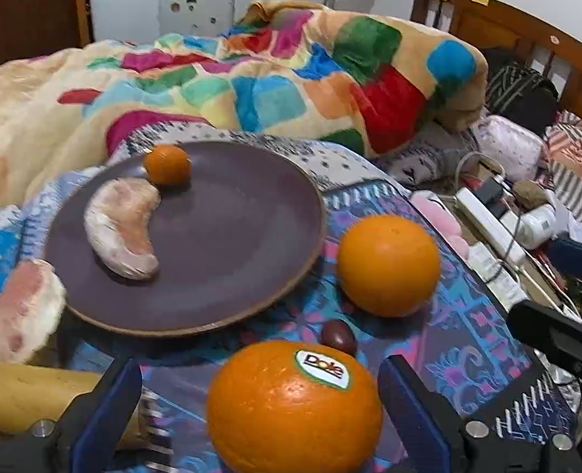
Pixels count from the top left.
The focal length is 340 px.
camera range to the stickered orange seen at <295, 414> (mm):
91
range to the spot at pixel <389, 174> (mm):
610
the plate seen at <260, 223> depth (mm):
230
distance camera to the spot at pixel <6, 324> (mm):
126
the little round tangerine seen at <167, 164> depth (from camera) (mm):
240
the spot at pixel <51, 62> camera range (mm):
614
